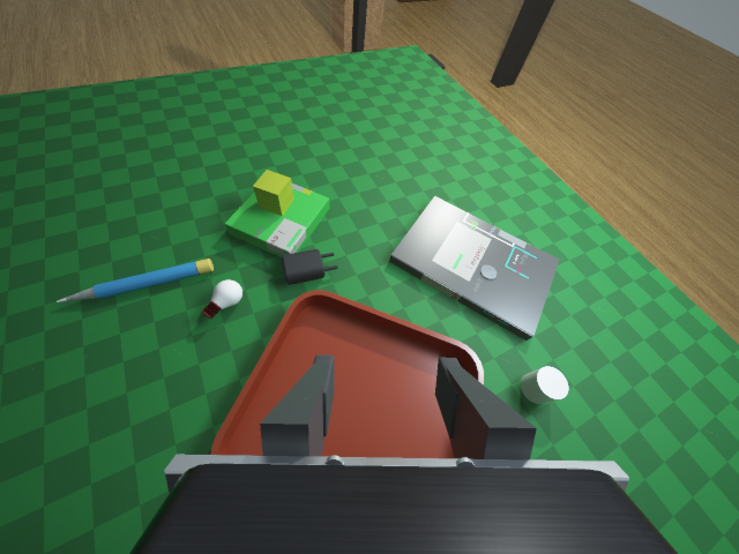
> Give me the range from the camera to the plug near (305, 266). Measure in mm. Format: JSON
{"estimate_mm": 336}
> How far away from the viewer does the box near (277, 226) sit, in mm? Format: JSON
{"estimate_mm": 363}
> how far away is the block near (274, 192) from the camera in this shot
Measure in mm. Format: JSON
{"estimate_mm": 343}
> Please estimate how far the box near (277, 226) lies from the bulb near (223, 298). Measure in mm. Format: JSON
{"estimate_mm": 107}
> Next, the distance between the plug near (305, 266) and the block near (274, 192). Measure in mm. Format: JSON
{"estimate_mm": 93}
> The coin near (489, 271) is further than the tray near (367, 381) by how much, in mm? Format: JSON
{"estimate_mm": 67}
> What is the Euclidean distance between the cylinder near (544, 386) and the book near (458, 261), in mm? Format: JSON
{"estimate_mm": 161}
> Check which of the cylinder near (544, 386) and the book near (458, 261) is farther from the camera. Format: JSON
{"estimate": "book"}
